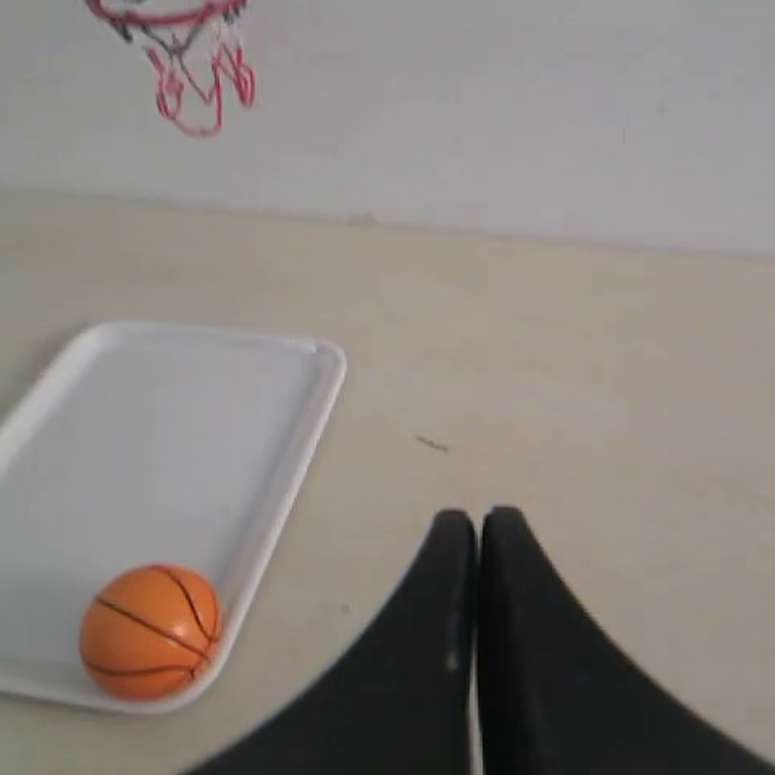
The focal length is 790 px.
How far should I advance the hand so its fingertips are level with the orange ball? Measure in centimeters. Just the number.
18.5
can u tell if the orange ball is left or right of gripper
left
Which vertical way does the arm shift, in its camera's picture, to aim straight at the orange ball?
down
